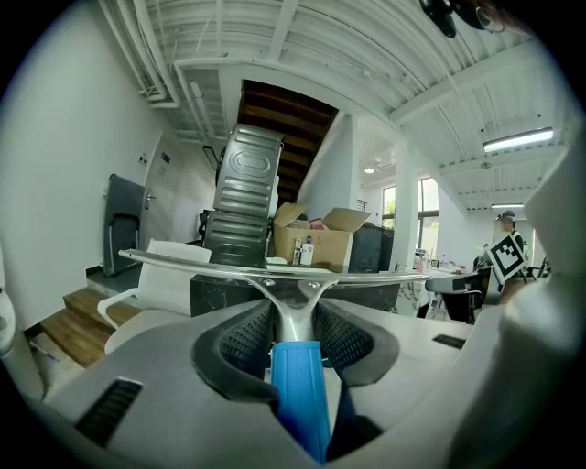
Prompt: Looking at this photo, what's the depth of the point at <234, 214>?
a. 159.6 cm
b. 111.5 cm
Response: b

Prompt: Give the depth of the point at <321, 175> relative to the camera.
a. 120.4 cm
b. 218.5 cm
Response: b

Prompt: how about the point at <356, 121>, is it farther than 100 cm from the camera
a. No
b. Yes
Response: b

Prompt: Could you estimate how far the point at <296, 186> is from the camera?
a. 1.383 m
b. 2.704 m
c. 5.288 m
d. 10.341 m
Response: b

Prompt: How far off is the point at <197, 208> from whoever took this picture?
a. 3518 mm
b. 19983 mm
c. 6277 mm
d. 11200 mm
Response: a

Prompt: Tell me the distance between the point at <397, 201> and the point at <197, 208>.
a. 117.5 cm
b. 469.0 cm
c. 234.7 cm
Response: b

